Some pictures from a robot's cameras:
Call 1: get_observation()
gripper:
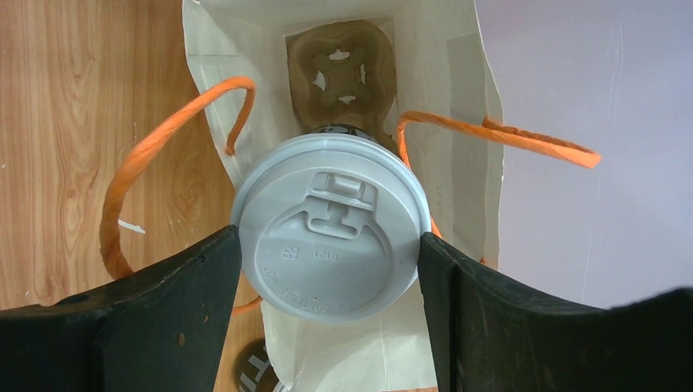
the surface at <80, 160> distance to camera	26.3cm.
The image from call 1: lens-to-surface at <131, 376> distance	7.3cm.
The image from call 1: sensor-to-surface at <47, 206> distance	25.3cm.
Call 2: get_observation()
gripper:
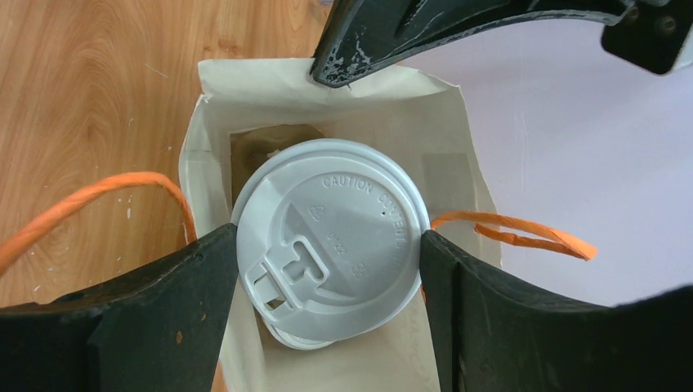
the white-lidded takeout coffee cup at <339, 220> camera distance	14.1cm.
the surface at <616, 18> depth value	13.7cm.
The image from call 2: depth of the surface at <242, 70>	14.0cm.
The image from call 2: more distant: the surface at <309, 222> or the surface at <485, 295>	The surface at <309, 222>.
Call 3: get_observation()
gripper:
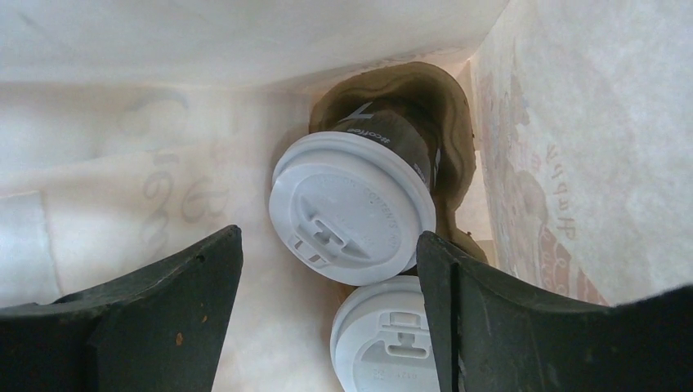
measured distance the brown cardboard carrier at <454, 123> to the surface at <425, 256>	13.2cm.
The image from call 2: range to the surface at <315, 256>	14.1cm.
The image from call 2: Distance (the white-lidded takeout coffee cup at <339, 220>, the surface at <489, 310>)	7.5cm.
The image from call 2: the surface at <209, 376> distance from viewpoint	11.6cm.
